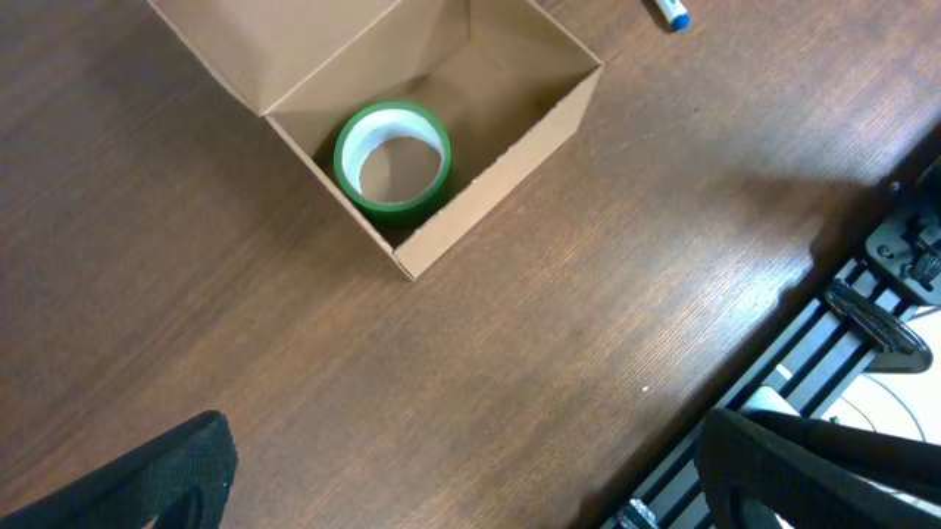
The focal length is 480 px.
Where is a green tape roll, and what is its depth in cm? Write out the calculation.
Pixel: (390, 119)
Opposite edges: (392, 102), (392, 225)
Apparent span = 225 - 102 = 123 px
Physical span ~ 9.6 cm
Distance from the camera = focal length * physical span / apparent span = 480 * 9.6 / 123 = 37.5 cm
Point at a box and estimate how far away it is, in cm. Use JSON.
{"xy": [312, 59], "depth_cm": 32.6}
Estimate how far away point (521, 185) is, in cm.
40.7
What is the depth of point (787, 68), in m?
0.42
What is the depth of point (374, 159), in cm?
41.5
